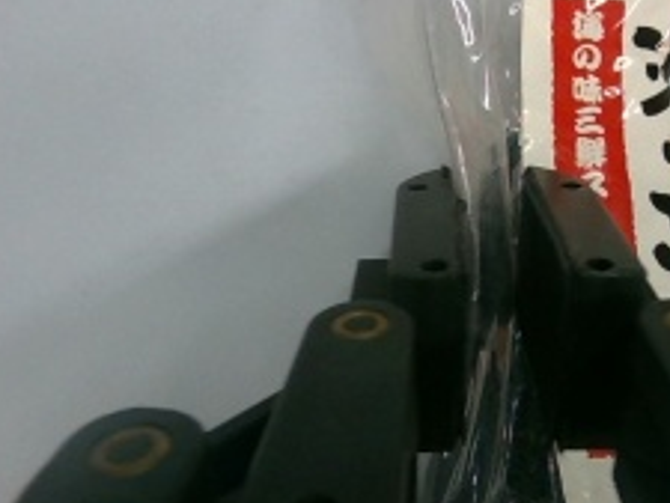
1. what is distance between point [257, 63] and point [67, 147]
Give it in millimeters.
33
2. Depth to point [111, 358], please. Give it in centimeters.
10.6
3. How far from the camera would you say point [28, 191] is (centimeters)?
10.6
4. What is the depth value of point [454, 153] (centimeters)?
10.4
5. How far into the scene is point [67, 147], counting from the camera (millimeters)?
108
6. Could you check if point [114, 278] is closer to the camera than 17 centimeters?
Yes
